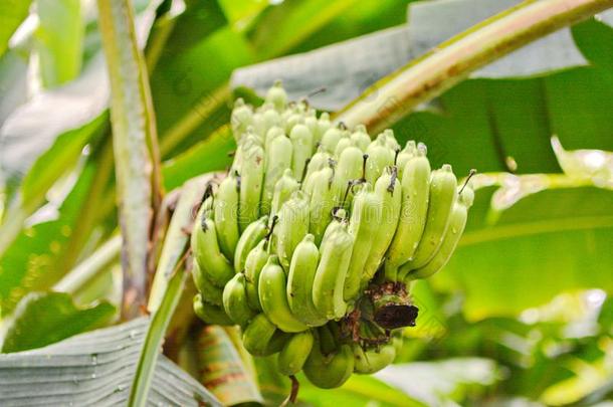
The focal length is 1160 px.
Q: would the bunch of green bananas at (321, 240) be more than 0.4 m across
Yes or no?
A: No
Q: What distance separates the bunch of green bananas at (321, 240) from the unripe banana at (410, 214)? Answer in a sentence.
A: From the bunch of green bananas at (321, 240) to the unripe banana at (410, 214) it is 0.085 m.
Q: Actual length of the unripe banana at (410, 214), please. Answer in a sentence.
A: In the real world, the longest dimension of the unripe banana at (410, 214) is about 0.120 m.
